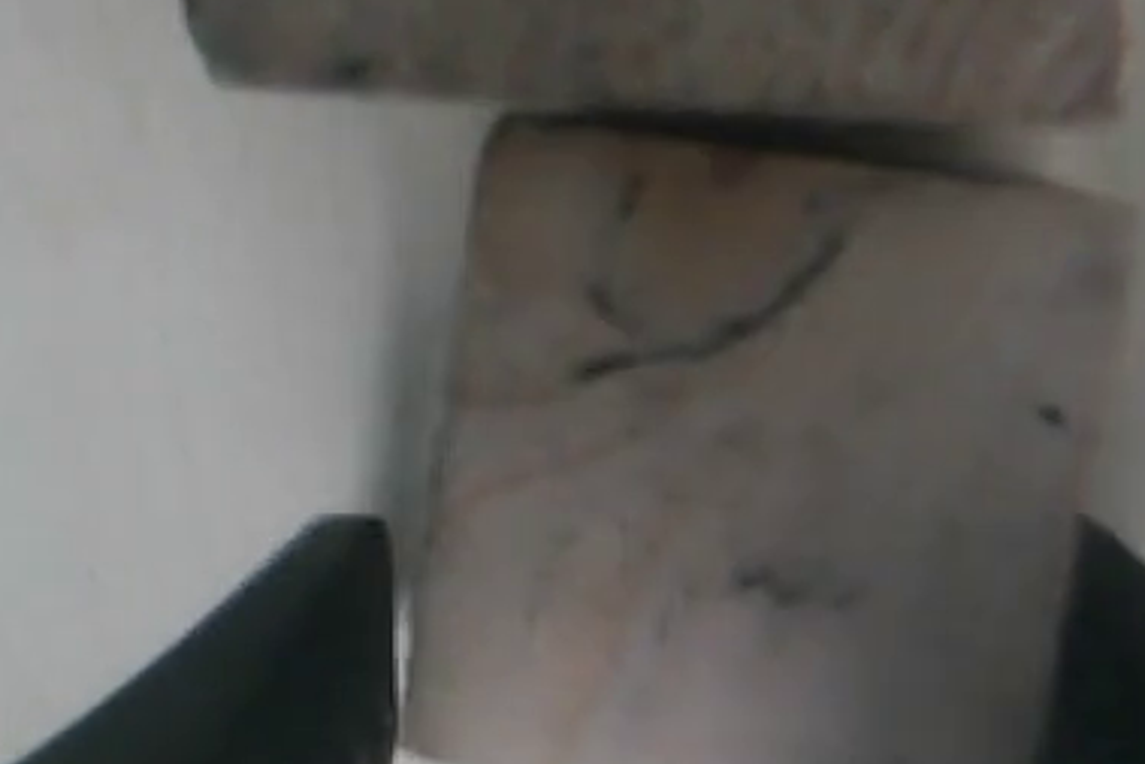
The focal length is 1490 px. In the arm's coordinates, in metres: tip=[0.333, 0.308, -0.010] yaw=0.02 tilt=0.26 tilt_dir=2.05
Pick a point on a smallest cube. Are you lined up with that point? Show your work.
Smallest cube: pixel (765, 451)
Going straight down, the gripper lands at: (692, 607)
Gap right in the picture ≈ 0.007 m
Gap up in the picture ≈ 0.023 m
Picture right, in the arm's axes = (cos(yaw), sin(yaw)) = (cos(0.02), sin(0.02)) = (1.000, 0.020)
Picture up, in the arm's axes = (-sin(yaw), cos(yaw)) = (-0.020, 1.000)
Move = gap right × picture right + gap up × picture up = 0.007 × (1.000, 0.020) + 0.023 × (-0.020, 1.000) = (0.007, 0.023) m
Target = tip + move = (0.333, 0.308) + (0.007, 0.023) = (0.340, 0.331) m
Length of the move = √(0.007² + 0.023²) = 0.024 m
Lined up (within 0.02 m)? 0.024 ≥ 0.02, so no
